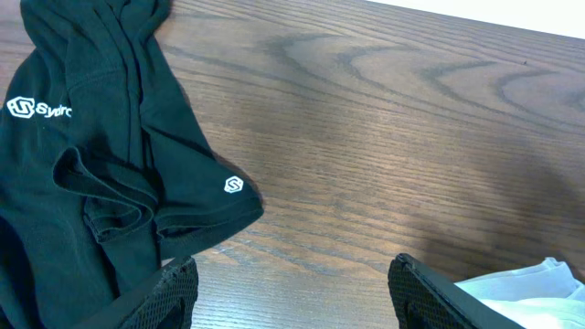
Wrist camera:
How much higher or lower than the tool line is the cloth at (535, 293), as seen by the wrist camera?
=> 184 millimetres down.
whats the distance gripper tips -> the small white logo at (23, 110)
=> 345 millimetres.
side-to-side offset of the cloth at (535, 293) from fingertips
=> 252 millimetres to the right.
Is the black garment at (122, 199) less than 400 millimetres from where the fingers end?
=> Yes.
How far does the TCP still need to travel forward to reach the level of the cloth at (535, 293)?
=> 147 millimetres.
